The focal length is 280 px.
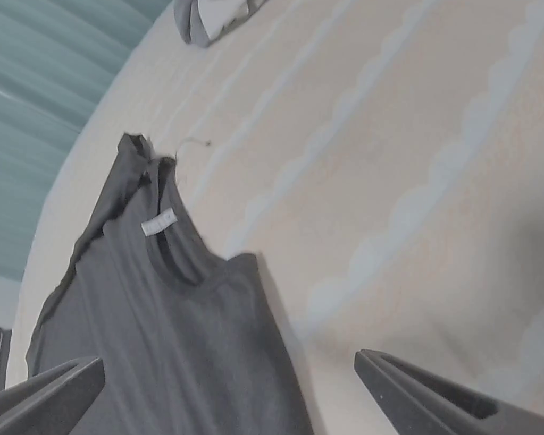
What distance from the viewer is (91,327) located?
0.26m

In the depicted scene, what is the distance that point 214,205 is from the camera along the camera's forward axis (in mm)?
212

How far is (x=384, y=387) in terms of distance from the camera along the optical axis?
75 millimetres

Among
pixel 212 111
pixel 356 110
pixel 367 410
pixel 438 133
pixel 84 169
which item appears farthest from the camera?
pixel 84 169

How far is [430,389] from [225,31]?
0.42 meters

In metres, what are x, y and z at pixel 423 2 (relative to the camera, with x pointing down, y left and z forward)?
(-0.145, -0.110, 0.151)

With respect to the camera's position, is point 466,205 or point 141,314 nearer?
point 466,205

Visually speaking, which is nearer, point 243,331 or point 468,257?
point 468,257

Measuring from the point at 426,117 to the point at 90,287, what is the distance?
1.243 ft

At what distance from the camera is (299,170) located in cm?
17.2

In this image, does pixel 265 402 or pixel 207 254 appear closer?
pixel 265 402

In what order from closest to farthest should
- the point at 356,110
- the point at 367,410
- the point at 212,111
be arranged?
the point at 367,410
the point at 356,110
the point at 212,111

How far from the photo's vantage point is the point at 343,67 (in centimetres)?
17.8

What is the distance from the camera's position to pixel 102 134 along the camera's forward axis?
2.096ft

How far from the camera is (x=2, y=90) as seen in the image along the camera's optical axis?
983 mm

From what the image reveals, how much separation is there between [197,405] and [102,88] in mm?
1683

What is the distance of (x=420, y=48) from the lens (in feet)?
0.47

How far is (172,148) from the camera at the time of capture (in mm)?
298

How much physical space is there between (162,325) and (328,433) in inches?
5.31

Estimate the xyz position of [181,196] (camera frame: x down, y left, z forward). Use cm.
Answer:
(-2.0, 8.4, 24.8)

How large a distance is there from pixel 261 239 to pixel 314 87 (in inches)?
4.51

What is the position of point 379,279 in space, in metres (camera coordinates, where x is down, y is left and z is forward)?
(0.027, -0.049, 0.121)

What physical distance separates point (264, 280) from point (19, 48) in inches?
68.68
